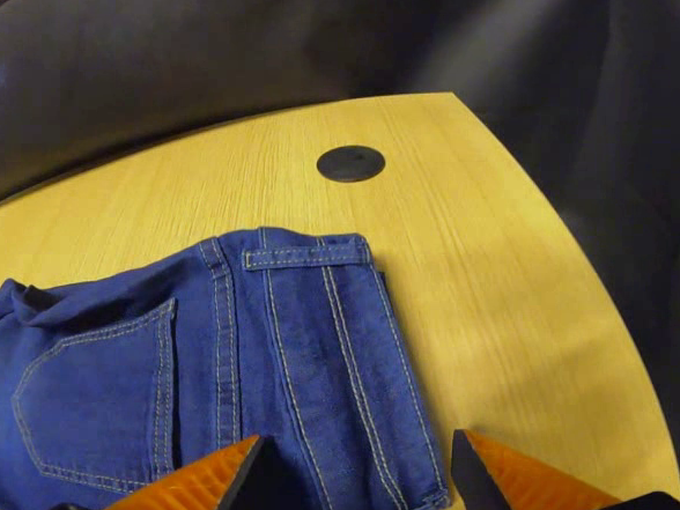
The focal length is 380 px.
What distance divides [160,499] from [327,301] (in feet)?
0.428

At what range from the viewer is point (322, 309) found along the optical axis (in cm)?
18.3

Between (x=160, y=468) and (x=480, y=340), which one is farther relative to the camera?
(x=480, y=340)

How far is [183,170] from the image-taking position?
330mm

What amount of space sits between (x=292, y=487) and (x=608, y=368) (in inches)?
7.22

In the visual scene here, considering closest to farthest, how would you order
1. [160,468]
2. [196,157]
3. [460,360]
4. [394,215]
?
[160,468] → [460,360] → [394,215] → [196,157]

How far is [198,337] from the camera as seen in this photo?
0.185 metres

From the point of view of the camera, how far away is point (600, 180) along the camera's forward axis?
398mm

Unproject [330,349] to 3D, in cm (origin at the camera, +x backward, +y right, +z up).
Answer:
(-16.8, -0.5, -5.0)

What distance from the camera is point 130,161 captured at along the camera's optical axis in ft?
1.190

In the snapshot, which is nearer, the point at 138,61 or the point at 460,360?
the point at 460,360

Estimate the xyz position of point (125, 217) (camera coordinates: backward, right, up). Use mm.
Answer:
(-292, -191, 42)

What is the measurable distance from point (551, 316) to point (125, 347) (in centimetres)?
25.1

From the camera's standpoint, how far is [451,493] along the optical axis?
0.129 meters

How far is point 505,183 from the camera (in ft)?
0.896

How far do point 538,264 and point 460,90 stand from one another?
0.283 metres

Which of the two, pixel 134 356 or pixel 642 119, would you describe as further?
pixel 642 119

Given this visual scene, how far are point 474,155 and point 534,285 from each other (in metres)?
0.155

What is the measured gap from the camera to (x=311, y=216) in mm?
264

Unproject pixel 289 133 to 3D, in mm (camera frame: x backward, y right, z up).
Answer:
(-352, -51, 138)

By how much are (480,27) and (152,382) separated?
0.465m

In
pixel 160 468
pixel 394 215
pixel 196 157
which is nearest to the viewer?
pixel 160 468

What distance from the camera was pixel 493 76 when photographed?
1.194 feet
